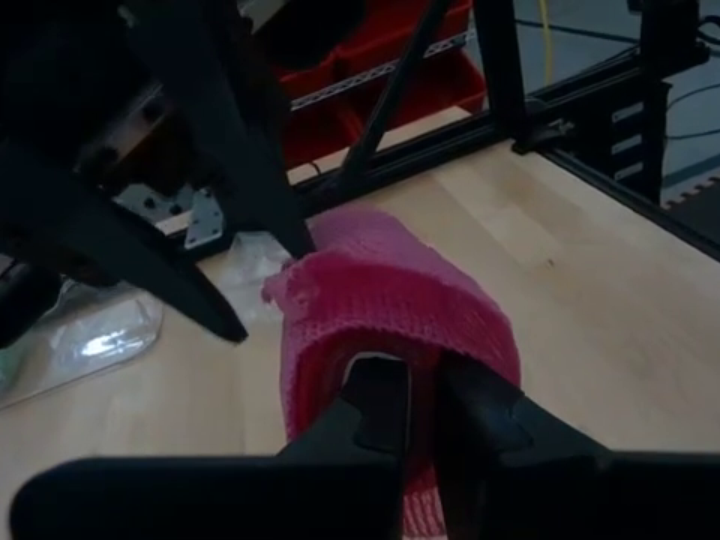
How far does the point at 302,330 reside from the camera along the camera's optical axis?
95 mm

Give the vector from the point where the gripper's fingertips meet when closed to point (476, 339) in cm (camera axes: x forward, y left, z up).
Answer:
(-1.7, -0.9, 0.7)

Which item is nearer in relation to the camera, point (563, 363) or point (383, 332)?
point (383, 332)

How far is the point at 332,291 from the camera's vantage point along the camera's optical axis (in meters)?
0.099

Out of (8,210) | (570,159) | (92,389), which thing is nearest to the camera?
(8,210)

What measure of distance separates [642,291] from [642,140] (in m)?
0.401

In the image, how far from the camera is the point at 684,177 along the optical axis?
167.2 cm

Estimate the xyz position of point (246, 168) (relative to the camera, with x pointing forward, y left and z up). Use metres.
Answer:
(0.131, 0.030, 0.027)

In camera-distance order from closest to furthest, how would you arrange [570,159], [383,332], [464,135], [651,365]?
1. [383,332]
2. [651,365]
3. [570,159]
4. [464,135]

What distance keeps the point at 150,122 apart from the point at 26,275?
76 millimetres

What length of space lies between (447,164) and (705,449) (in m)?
0.442

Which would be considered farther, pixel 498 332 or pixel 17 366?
pixel 17 366

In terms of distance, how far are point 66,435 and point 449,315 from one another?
1.496 ft

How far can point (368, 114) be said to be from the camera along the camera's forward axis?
194.2 centimetres

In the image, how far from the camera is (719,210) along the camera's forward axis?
1.466 metres

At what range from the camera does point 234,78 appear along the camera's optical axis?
0.458 feet

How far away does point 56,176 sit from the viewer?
135mm

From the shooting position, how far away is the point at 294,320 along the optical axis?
0.328 ft

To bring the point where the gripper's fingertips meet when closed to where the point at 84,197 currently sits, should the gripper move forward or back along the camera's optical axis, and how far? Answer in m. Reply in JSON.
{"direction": "forward", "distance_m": 0.026}

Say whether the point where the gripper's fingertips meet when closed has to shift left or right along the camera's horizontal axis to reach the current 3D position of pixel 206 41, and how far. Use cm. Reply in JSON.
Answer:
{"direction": "left", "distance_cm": 5.4}

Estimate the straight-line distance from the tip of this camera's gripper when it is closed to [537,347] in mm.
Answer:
264

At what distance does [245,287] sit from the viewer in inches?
20.98

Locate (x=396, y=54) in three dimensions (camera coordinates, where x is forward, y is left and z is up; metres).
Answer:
(1.839, -0.140, 0.816)

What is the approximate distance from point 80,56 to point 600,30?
386.1 cm

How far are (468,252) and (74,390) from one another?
1.339 ft

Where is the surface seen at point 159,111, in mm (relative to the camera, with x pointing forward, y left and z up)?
(161, 66, 52)
